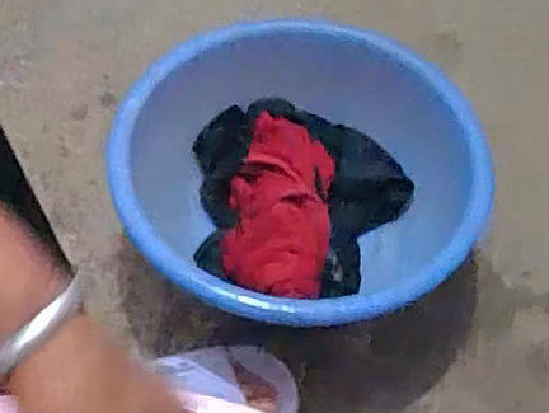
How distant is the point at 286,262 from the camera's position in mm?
671

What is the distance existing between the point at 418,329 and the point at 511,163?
36.9 centimetres

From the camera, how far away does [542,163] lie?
99.5 cm

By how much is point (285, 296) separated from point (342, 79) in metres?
0.295

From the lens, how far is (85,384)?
0.274m

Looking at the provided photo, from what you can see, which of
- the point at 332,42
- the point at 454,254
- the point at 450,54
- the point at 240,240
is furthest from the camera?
the point at 450,54

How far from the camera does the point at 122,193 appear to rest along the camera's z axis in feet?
2.189

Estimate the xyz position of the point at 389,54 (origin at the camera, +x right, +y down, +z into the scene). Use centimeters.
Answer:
(12.2, -16.2, 78.1)

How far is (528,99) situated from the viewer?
3.539 feet

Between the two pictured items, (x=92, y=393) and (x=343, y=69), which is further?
(x=343, y=69)

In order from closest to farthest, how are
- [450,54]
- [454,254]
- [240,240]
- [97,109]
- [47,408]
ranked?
1. [47,408]
2. [454,254]
3. [240,240]
4. [97,109]
5. [450,54]

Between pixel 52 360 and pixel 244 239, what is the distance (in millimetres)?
438

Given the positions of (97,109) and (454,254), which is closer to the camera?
(454,254)

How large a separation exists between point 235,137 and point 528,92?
493 millimetres

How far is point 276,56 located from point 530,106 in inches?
17.96

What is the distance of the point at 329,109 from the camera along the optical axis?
84.0 cm

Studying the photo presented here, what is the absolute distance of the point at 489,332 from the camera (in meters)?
0.764

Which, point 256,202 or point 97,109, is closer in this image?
point 256,202

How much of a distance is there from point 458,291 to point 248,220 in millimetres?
218

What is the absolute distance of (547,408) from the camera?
0.710 meters

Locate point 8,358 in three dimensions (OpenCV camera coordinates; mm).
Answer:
(-96, 55, 268)

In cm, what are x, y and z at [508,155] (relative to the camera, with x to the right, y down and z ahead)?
(32.7, -7.1, 101.9)

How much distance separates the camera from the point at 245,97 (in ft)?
2.796
